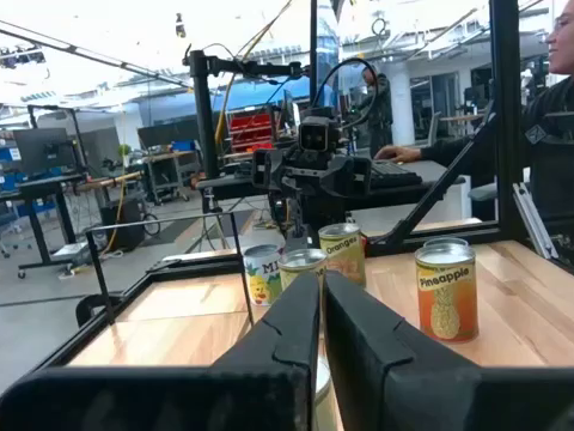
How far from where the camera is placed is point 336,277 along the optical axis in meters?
0.10

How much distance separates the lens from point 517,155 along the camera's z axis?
704 mm

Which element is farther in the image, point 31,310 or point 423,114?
point 423,114

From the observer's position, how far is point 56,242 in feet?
15.35

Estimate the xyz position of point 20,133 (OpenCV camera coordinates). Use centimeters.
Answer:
(-259.7, -80.0, 373.6)

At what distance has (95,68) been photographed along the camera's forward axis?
4.78 meters

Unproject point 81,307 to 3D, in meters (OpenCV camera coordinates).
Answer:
(-0.358, 0.160, 0.668)

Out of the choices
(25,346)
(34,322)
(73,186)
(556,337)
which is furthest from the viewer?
(73,186)

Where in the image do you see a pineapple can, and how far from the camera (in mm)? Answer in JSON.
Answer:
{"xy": [447, 287], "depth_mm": 432}

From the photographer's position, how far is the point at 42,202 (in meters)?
4.66

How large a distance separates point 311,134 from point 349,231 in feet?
0.54

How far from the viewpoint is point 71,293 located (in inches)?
133.91

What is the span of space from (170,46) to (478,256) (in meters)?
4.93

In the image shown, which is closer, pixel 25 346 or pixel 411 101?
pixel 25 346

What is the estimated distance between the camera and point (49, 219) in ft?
16.07

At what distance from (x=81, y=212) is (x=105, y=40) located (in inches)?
83.14

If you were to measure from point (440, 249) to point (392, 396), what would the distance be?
446 millimetres

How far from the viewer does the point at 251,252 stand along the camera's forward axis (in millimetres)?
642
